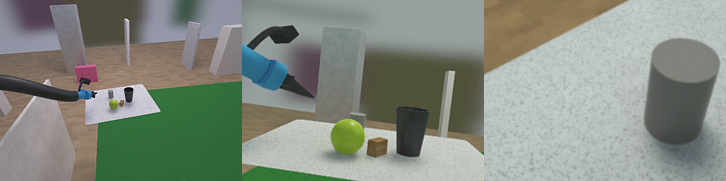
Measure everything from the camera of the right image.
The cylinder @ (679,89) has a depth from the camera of 0.220 meters.
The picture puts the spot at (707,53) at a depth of 0.232 meters.
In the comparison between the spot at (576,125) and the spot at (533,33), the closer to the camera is the spot at (576,125).
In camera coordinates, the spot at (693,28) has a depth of 0.345 meters.
